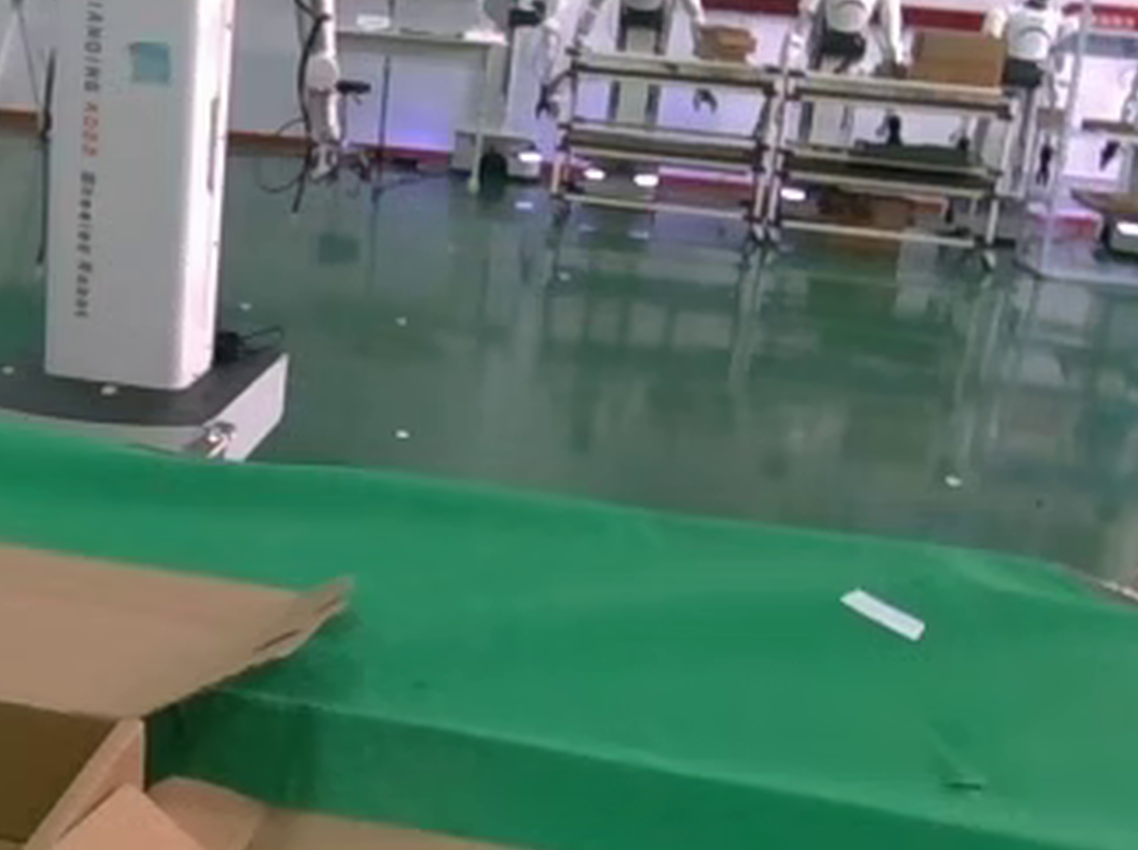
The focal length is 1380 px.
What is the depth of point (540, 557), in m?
0.71
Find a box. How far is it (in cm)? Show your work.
Location: (943, 57)
Opposite edges: (910, 53), (1004, 63)
Size in pixels = √((1004 − 910)² + (63 − 53)²) = 95 px
Real size ≈ 38.2 cm
Depth = focal length × real size / size in pixels = 1380 × 38.2 / 95 = 554.9 cm
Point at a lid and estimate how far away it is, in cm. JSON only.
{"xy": [40, 627], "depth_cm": 56.8}
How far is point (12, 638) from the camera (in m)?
0.54
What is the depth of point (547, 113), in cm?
613.5
